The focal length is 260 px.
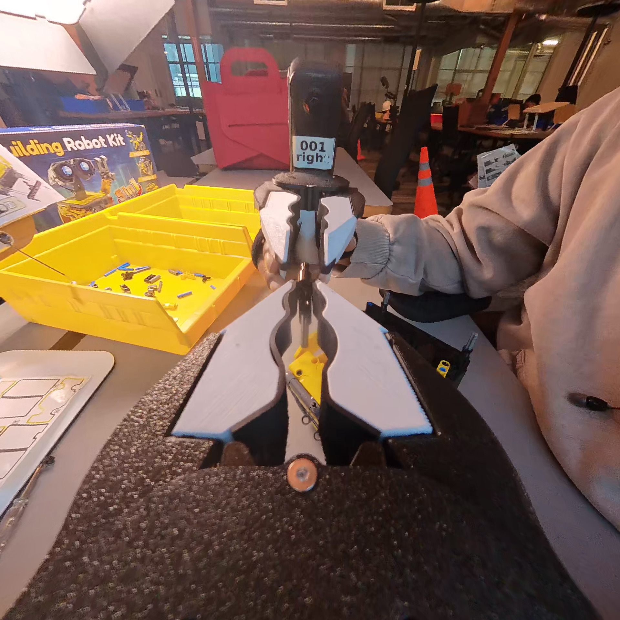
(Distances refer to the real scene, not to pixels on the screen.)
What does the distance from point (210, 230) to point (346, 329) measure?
1.374 feet

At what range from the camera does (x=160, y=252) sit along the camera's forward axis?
49.0cm

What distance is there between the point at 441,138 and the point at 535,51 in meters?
3.92

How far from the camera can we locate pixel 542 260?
335 mm

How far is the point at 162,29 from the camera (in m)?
4.00

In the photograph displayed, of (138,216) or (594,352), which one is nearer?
(594,352)

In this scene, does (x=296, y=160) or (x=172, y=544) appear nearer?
(x=172, y=544)

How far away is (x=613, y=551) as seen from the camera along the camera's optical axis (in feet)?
0.66

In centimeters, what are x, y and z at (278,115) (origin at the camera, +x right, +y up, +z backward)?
(-10.7, 65.0, -87.1)

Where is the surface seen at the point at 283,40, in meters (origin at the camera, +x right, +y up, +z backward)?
(-0.498, 5.099, -4.923)

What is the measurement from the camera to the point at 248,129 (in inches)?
34.85

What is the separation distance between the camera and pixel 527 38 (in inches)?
182.11

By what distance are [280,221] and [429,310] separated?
12.41 inches

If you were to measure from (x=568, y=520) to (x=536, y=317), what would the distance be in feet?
0.59

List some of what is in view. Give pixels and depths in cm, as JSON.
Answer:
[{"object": "table", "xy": [110, 396], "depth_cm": 29.6}, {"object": "box", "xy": [80, 160], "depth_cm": 45.8}, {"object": "bin", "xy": [100, 312], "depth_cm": 31.5}]

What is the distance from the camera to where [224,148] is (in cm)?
92.3

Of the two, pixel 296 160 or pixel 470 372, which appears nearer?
pixel 296 160

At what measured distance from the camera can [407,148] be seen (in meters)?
1.15
